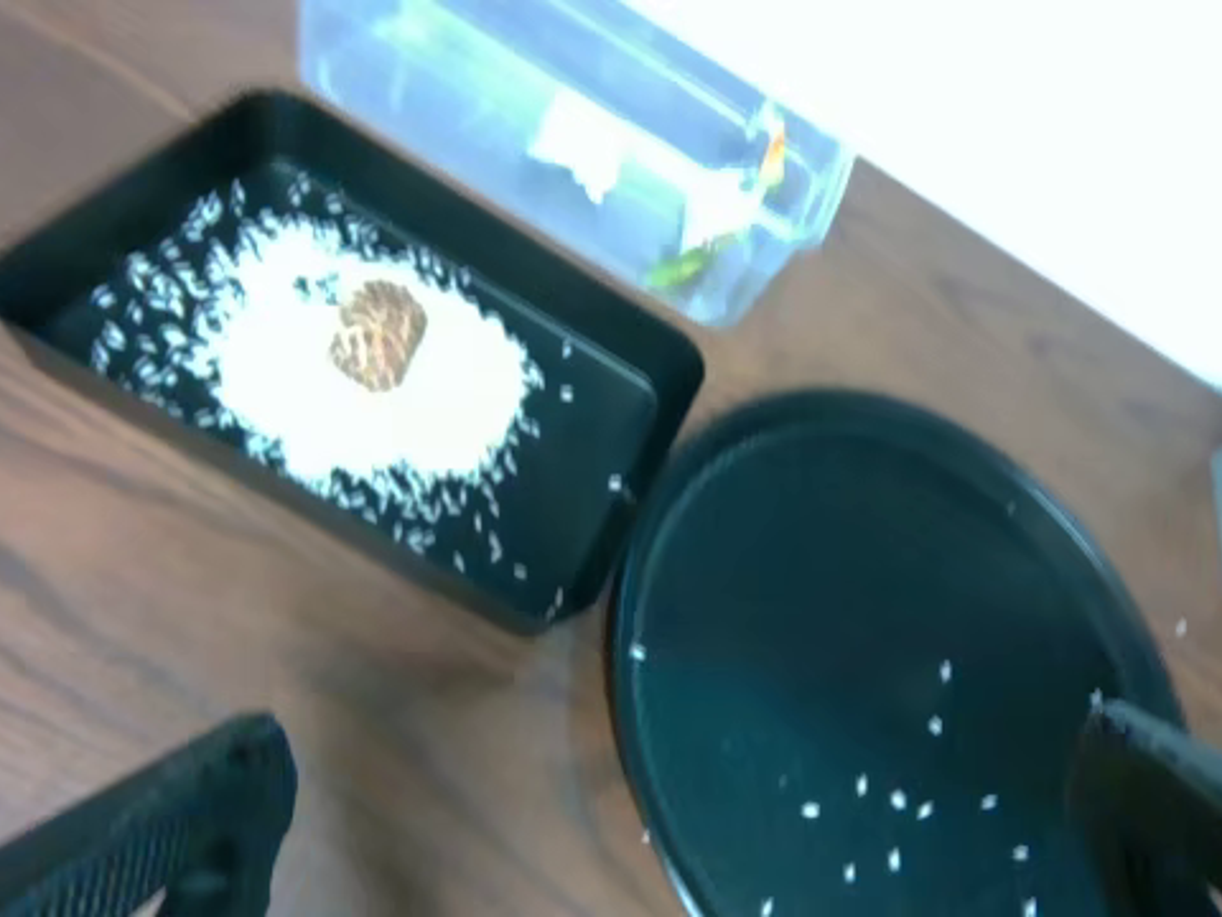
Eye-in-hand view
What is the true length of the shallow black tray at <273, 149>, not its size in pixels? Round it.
~0.27 metres

